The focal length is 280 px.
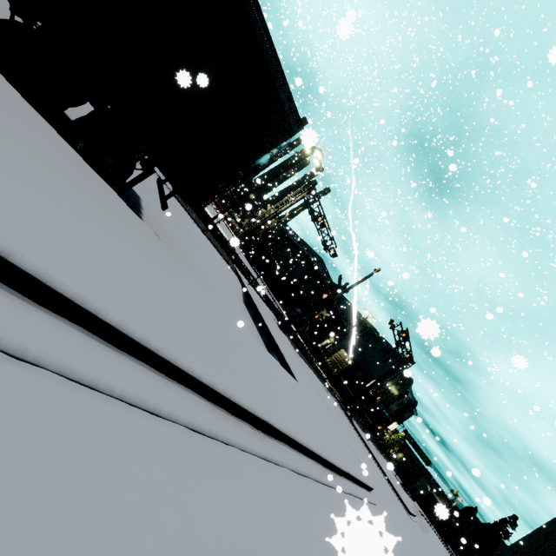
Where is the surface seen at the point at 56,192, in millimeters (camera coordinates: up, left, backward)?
(808, 2096, -2625)

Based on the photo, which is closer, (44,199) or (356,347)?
(44,199)

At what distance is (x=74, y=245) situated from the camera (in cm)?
236

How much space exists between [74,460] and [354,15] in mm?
5319

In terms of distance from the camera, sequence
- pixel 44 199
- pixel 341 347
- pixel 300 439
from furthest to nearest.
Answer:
pixel 341 347 → pixel 300 439 → pixel 44 199

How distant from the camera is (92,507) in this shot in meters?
1.50

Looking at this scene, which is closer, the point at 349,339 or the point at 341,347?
the point at 341,347

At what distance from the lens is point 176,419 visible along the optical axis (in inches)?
99.7

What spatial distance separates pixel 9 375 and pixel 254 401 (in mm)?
3015

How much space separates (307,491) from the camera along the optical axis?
4598 mm

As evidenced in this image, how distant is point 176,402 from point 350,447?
11.6 meters

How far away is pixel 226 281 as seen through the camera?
11742mm

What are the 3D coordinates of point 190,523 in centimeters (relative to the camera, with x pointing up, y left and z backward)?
(-179, 64, -203)

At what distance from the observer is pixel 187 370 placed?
9.20 ft

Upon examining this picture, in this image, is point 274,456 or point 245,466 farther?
point 274,456

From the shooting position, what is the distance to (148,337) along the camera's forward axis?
2.46m

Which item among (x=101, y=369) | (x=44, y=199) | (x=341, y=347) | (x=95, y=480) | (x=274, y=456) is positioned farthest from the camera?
(x=341, y=347)

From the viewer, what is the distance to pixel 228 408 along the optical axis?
3.51m

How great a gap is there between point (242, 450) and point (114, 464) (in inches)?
78.8

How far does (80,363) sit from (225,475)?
72.1 inches

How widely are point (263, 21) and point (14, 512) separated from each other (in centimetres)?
629

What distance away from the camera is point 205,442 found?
283 centimetres

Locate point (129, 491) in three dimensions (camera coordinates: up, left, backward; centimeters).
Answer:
(-133, 93, -173)
